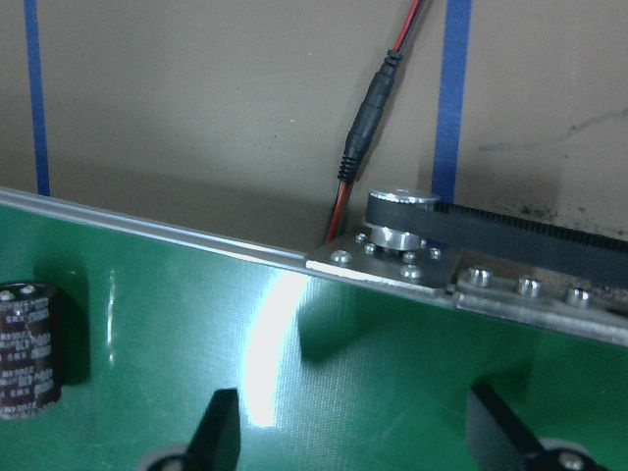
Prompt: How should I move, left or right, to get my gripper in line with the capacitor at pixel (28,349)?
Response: Left

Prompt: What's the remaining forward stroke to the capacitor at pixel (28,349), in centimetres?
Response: About 2.8 centimetres

